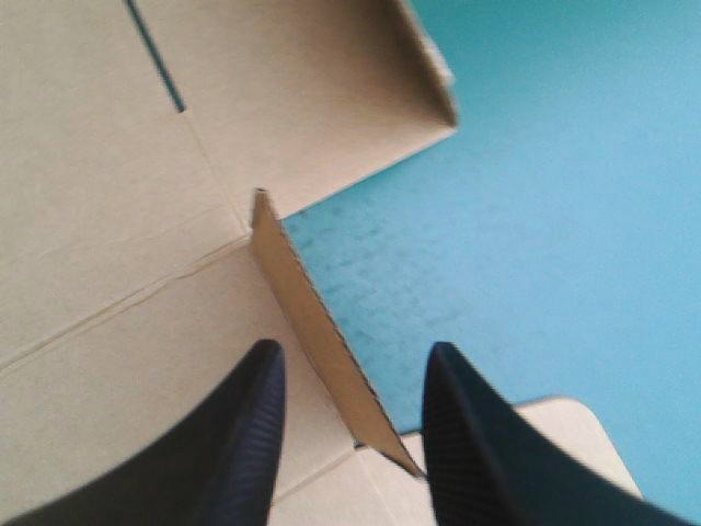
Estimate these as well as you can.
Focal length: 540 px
As seen in the photo, which lies farther from the camera: the spot at (x=269, y=499) or the spot at (x=45, y=19)?
spot at (x=45, y=19)

Give me the depth of the spot at (x=630, y=478). (Unit: mm)
238

Taking depth into account, what's the distance between the spot at (x=269, y=499) and the spot at (x=630, y=478) (mm)?
198

I'd like the distance from the camera to the spot at (x=411, y=442). (Unit: mm)
226

Give me the direct distance from the spot at (x=262, y=104) to the spot at (x=45, y=19). (Unit: mm)
94

depth from camera for the spot at (x=569, y=353)
(Unit: mm)
240

What distance is the spot at (x=262, y=104) from the camera at (mm)?
233

